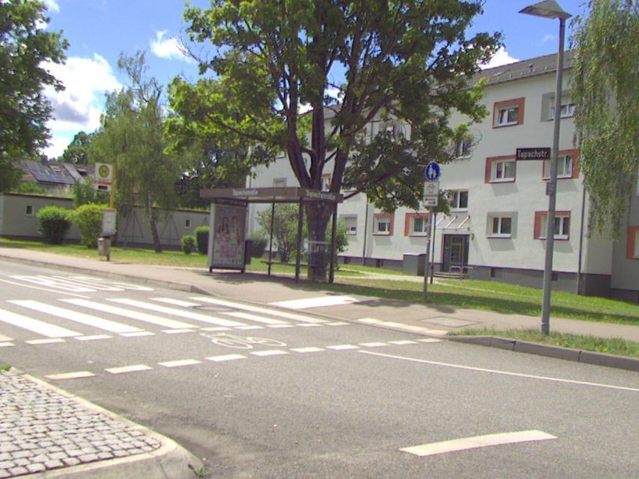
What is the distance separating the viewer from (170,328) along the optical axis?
418 inches

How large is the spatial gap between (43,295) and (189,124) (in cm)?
1041

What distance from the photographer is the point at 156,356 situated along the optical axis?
27.5 feet

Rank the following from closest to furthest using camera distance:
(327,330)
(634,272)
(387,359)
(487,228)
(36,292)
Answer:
1. (387,359)
2. (327,330)
3. (36,292)
4. (634,272)
5. (487,228)

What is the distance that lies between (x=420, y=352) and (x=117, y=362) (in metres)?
4.08

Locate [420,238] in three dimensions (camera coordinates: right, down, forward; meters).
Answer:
(5.78, -0.07, 43.22)

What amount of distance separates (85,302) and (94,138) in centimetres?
3887

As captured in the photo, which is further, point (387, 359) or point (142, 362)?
point (387, 359)

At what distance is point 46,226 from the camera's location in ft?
154

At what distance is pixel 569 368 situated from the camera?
31.3 ft

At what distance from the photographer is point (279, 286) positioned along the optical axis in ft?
58.5

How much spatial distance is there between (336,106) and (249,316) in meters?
10.7

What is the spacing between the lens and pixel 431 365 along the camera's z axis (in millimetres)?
9067

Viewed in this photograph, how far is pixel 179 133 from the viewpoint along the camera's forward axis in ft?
77.1

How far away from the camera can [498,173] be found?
3900cm

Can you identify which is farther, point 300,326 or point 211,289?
point 211,289

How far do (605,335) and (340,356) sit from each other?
4654mm

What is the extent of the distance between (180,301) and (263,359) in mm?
6310

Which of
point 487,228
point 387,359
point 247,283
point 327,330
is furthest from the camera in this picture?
point 487,228

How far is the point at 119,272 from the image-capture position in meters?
19.6

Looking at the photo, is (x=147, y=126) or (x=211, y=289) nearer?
(x=211, y=289)

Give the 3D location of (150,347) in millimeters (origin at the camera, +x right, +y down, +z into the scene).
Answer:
(-2104, 1299, 9011)

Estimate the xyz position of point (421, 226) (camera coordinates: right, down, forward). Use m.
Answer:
(5.90, -0.75, 43.88)
